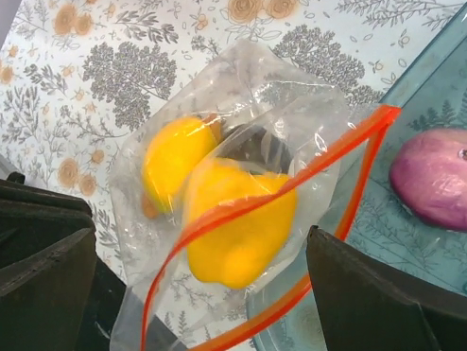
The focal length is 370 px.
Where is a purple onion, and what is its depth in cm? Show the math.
Pixel: (448, 171)
Edge pixels: (448, 129), (448, 229)
Span in the image = 229 - 129 = 100 px
Real span ≈ 6.9 cm
Distance from the camera = focal length * real span / span in the image = 370 * 6.9 / 100 = 25.5 cm
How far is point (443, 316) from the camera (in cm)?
6.6
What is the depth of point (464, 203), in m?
0.228
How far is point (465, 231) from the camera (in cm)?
23.7
